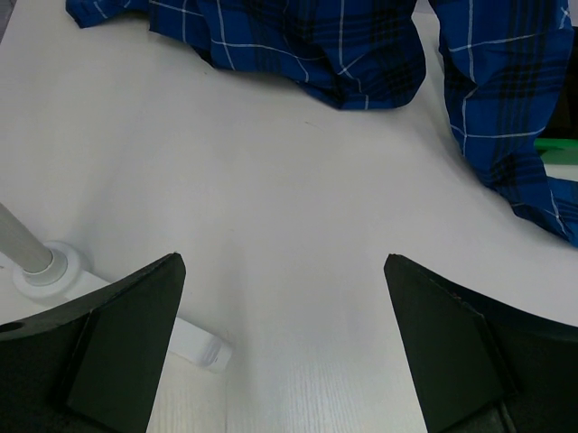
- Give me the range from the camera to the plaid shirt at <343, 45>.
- 0.444 meters
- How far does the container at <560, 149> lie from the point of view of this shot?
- 0.465 meters
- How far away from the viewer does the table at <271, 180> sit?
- 0.433 meters
